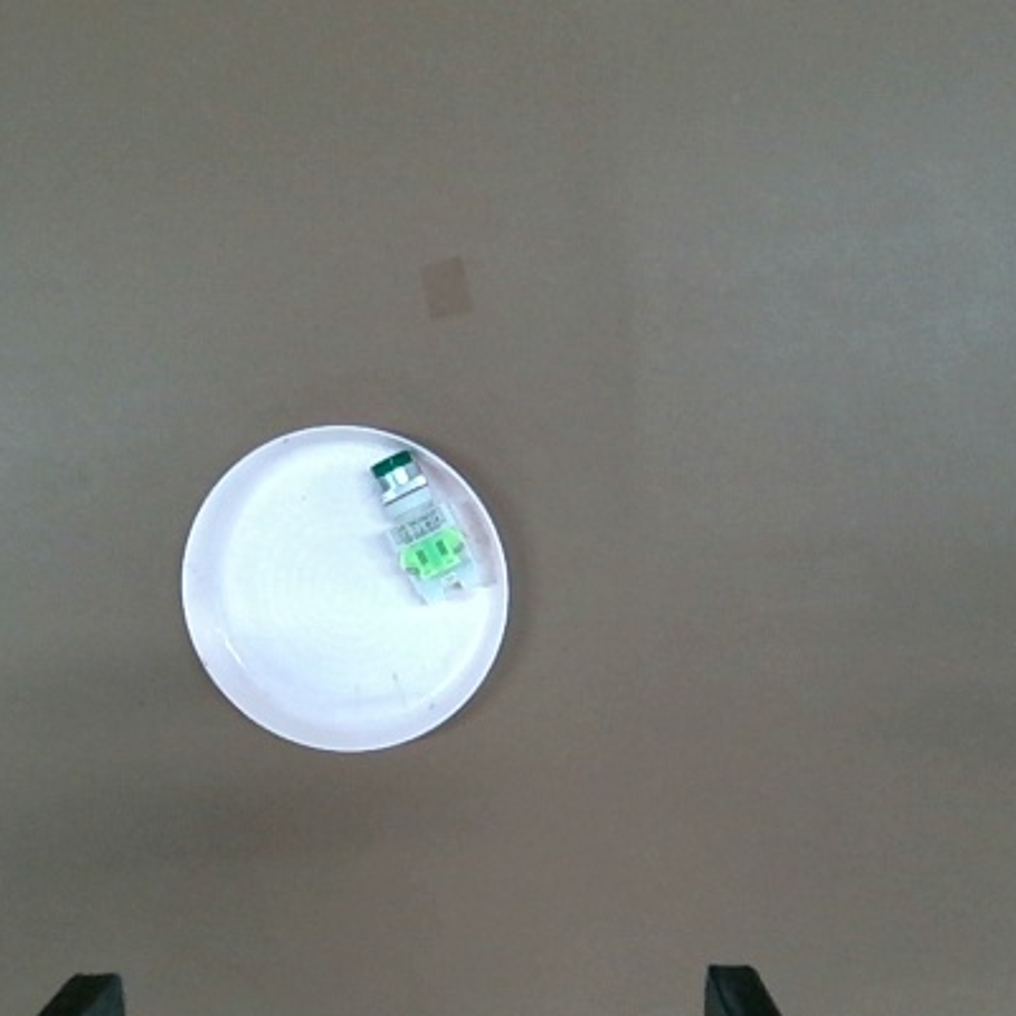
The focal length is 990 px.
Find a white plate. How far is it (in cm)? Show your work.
Location: (315, 634)
Opposite edges: (229, 472), (462, 705)
Size in pixels = √((462 - 229)² + (705 - 472)²) = 330 px
Actual size ≈ 18.5 cm
Distance = focal length · actual size / size in pixels = 990 · 18.5 / 330 = 55.5 cm
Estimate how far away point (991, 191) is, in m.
0.517
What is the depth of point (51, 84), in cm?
53.0
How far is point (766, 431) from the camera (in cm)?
54.3
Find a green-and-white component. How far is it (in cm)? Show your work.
Location: (434, 551)
Opposite edges: (391, 456), (450, 588)
Size in pixels = √((450 - 391)² + (588 - 456)²) = 145 px
Actual size ≈ 7.8 cm
Distance = focal length · actual size / size in pixels = 990 · 7.8 / 145 = 53.3 cm
